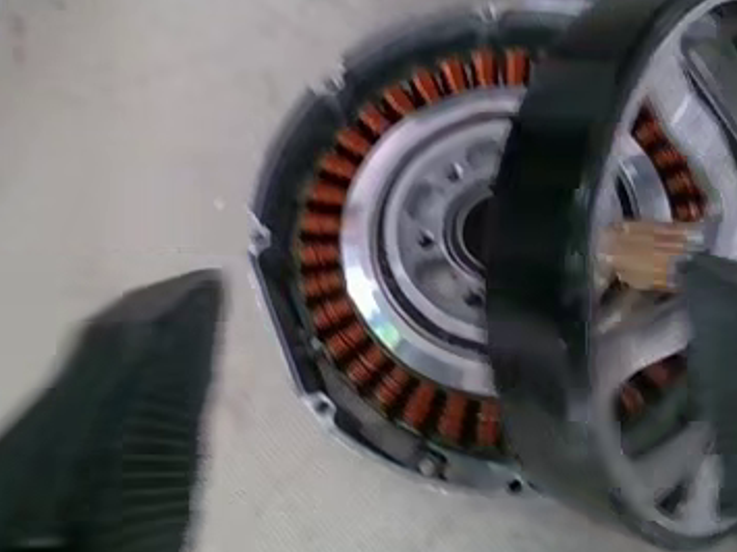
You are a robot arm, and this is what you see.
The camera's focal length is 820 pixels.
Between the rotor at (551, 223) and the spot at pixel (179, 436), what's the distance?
5.0 centimeters
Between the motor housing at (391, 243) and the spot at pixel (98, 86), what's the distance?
10.7 centimeters
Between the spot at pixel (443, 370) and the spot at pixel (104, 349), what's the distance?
8.2 centimeters
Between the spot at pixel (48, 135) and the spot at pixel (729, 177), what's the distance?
16.8 centimeters
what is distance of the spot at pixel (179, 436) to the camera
8.4 centimeters
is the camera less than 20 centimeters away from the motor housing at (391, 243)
yes
